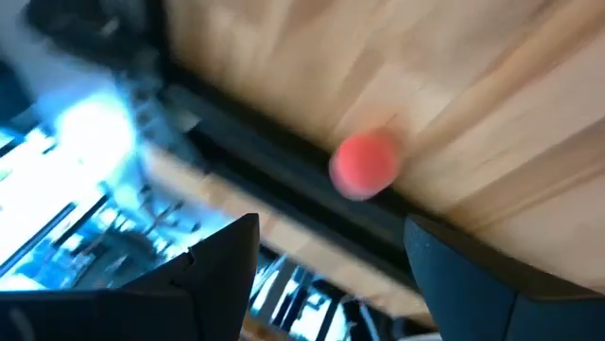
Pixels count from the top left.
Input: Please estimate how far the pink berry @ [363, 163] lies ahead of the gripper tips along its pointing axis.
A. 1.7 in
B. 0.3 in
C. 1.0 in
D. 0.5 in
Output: A
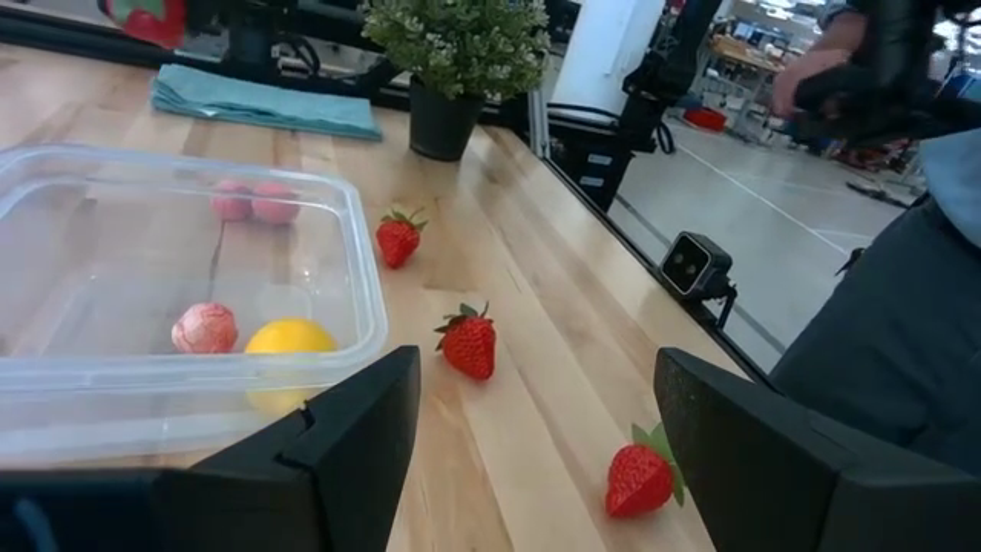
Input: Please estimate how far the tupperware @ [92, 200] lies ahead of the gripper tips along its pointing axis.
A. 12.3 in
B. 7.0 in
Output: B
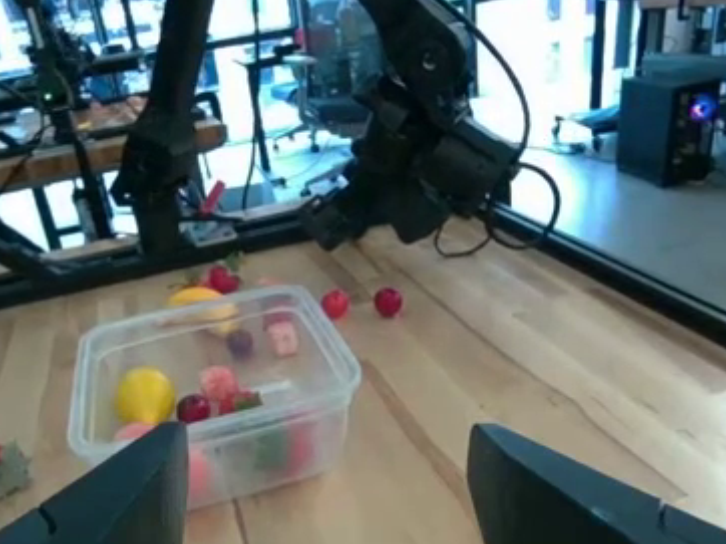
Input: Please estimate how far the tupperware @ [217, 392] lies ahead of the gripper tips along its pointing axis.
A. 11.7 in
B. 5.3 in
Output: A
